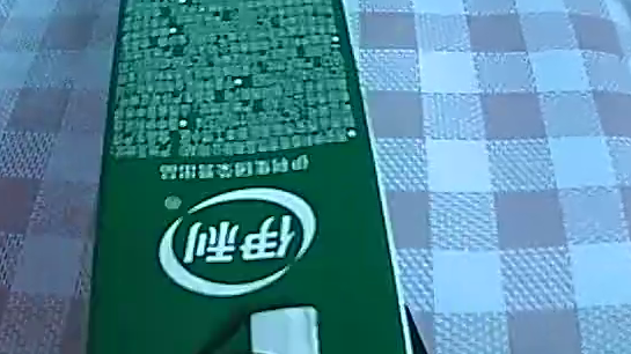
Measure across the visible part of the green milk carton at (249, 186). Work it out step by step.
Real size ≈ 3.7 cm
Endpoints: (97, 200), (378, 175)
Size in pixels = sqrt((378 - 97)^2 + (200 - 175)^2) = 282 px
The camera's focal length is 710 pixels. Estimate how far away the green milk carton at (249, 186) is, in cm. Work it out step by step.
Depth = focal length * real size / size in pixels = 710 * 3.7 / 282 = 9.3 cm
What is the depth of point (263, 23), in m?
0.11
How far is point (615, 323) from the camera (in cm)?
12.5
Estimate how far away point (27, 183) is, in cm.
16.0
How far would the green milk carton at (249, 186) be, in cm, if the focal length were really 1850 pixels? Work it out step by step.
Depth = focal length * real size / size in pixels = 1850 * 3.7 / 282 = 24.3 cm
